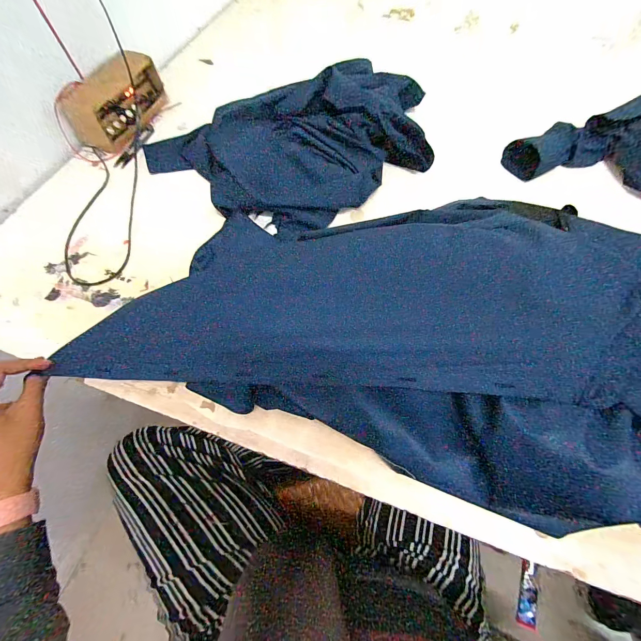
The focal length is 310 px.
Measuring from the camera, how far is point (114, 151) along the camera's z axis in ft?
1.869

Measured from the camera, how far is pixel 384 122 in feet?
1.641

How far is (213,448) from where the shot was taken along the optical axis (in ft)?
1.985

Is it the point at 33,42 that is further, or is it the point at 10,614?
the point at 33,42

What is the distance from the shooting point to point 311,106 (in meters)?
0.524

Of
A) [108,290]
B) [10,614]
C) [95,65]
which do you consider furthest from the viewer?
[95,65]

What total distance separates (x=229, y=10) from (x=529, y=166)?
84.8cm

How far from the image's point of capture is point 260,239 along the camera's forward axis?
1.510 ft

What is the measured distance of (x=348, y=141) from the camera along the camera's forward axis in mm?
506

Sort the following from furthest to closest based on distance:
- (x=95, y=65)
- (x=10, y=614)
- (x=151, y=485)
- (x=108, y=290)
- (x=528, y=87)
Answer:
(x=528, y=87) → (x=95, y=65) → (x=151, y=485) → (x=108, y=290) → (x=10, y=614)

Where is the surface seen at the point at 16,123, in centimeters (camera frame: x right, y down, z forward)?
(-46.5, -30.1, 47.6)

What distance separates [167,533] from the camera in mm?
456

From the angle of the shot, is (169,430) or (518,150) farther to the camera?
(169,430)

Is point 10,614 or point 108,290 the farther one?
point 108,290

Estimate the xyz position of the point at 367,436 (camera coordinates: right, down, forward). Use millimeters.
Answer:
(53, 131, 351)

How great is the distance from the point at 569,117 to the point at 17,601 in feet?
3.484

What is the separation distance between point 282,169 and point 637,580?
64.2cm

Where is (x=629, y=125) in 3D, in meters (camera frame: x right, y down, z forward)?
(0.502, -0.317, 0.506)

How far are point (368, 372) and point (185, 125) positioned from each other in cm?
57.9

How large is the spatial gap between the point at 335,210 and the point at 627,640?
4.123 ft

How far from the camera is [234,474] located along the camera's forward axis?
57.2 centimetres

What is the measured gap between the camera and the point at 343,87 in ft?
1.705

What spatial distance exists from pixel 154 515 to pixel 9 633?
0.645ft
